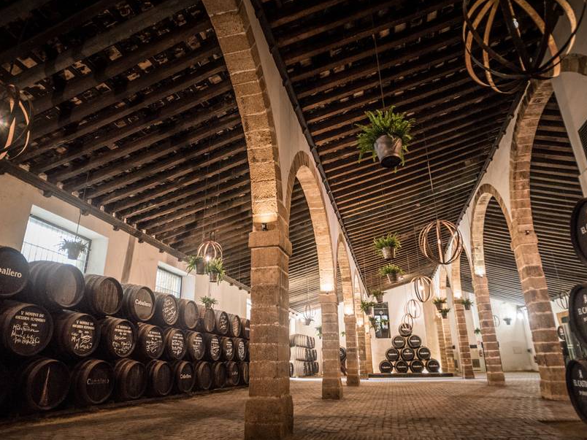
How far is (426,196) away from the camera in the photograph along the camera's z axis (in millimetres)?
9958

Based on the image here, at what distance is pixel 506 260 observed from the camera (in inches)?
572

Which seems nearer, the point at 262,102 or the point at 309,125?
the point at 262,102

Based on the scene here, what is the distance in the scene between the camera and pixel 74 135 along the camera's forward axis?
5.42 metres

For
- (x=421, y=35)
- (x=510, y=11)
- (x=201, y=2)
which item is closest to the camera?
(x=510, y=11)

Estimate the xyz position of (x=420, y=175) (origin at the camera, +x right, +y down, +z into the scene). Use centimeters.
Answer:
(300, -106, 873)

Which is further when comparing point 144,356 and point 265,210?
point 144,356

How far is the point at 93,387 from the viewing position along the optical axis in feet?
15.7

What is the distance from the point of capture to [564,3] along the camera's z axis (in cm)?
271

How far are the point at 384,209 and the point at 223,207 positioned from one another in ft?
14.8

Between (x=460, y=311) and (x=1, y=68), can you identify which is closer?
(x=1, y=68)

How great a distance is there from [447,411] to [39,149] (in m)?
6.85

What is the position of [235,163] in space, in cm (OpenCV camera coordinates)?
(-112, -110, 707)

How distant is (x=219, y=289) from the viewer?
39.5 ft

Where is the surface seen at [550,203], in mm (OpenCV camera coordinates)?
(6335, -397, 9098)

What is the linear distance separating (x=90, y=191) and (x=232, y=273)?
6.63m

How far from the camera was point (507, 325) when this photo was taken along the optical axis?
19489 millimetres

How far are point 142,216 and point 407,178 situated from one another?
622 centimetres

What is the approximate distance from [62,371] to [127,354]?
1104 mm

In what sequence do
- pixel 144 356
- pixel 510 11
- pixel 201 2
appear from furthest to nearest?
pixel 144 356 → pixel 201 2 → pixel 510 11

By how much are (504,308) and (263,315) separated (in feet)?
67.1

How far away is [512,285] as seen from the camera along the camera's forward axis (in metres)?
17.7

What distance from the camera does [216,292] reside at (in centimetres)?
1178
